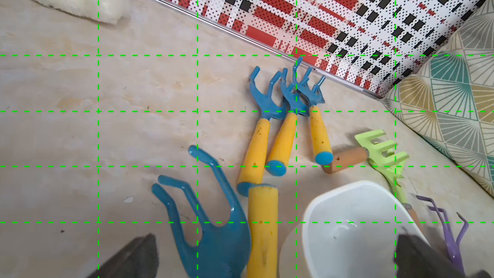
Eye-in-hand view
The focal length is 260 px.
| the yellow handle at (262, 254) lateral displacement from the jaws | left 0.8 cm |
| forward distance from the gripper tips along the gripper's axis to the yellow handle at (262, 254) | 5.9 cm |
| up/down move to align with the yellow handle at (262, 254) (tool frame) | down 8.9 cm |
